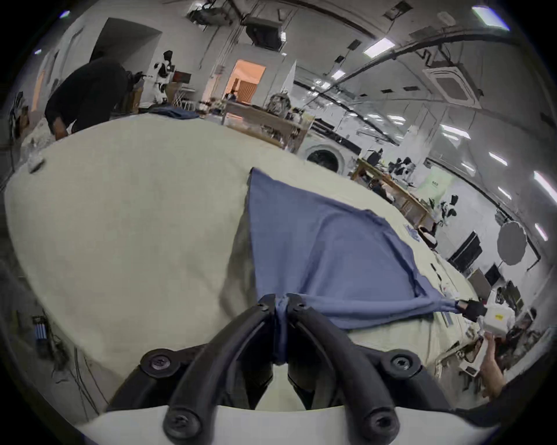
Input: distance camera the spot at pixel (x=246, y=254)
Report lengths in millimeters. Reply in plain English.
Output: Depth: 256 mm.
Input: distance camera the spot at pixel (x=314, y=278)
Report lengths in millimeters. Reply in plain English.
Output: Depth: 257 mm.
Input: distance camera the spot at pixel (x=362, y=339)
Report lengths in millimeters. Reply in plain English.
Output: Depth: 209 mm.
Input: distance camera the spot at pixel (x=190, y=279)
Report lengths in millimeters. Reply in plain English.
Output: Depth: 186 mm.
